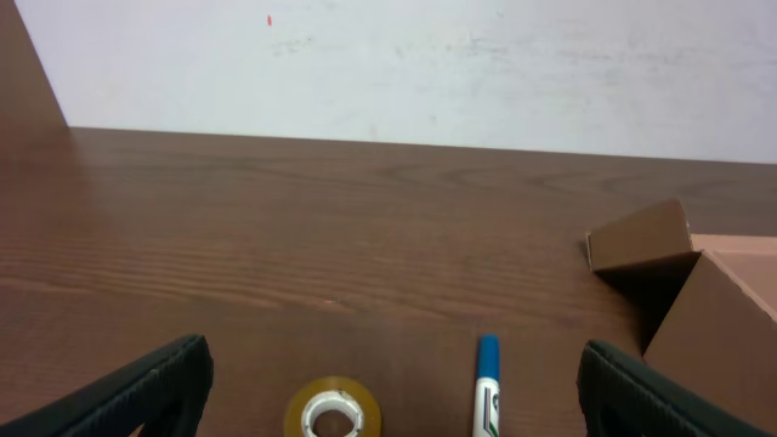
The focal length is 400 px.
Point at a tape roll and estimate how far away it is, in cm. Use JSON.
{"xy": [335, 393], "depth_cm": 23.8}
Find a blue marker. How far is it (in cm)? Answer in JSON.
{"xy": [487, 384], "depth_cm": 25.0}
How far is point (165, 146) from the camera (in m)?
0.583
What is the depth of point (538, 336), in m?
0.301
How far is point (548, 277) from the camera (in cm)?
35.9
